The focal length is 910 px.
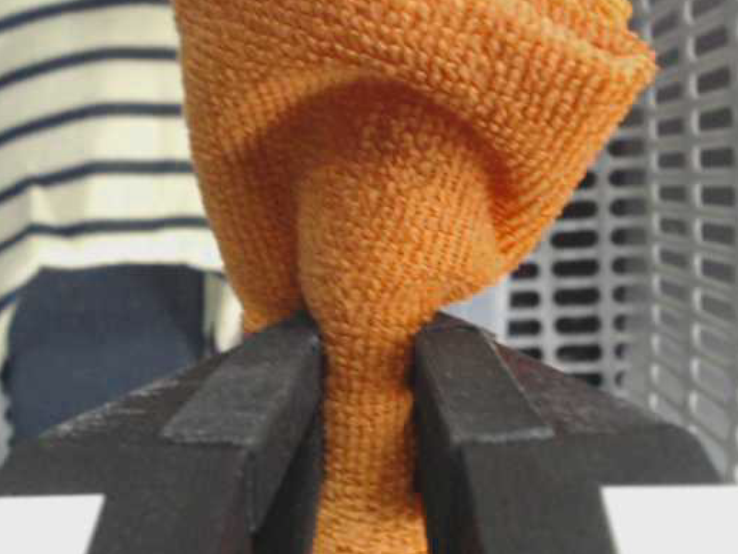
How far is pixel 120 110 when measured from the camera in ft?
1.08

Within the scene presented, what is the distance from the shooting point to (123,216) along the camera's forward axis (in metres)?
0.33

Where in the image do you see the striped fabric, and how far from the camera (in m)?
[84,103], 0.329 m

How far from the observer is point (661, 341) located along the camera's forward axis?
42.1 cm

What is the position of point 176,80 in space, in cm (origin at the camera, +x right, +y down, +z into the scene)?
(-7.0, -7.2, 33.3)

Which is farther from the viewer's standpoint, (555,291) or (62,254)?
(555,291)

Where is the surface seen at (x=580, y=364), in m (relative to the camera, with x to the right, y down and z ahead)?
(0.104, 0.043, 0.446)

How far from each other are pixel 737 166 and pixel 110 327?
0.24m

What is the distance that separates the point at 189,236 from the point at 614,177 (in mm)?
222

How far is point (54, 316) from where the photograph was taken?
1.143 feet

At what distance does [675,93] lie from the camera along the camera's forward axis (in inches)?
15.47

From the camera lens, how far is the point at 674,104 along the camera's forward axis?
0.38m

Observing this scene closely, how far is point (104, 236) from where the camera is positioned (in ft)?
1.06

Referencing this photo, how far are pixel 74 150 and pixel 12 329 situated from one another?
75 mm

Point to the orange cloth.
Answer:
(404, 172)

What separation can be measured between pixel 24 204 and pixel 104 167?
1.31 inches

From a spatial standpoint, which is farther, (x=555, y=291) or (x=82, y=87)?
(x=555, y=291)

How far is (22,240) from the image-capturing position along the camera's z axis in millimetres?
327

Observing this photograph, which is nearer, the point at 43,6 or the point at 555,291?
the point at 43,6
